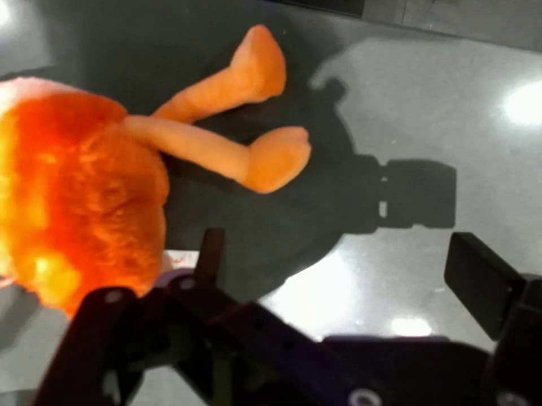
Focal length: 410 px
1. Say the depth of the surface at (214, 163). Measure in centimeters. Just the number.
17.4
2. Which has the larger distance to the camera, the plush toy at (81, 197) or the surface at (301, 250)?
surface at (301, 250)
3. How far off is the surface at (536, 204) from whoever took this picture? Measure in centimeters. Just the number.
21.1
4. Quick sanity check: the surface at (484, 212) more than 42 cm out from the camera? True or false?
false
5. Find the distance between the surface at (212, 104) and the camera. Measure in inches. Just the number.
7.2
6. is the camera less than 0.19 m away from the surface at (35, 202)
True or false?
true
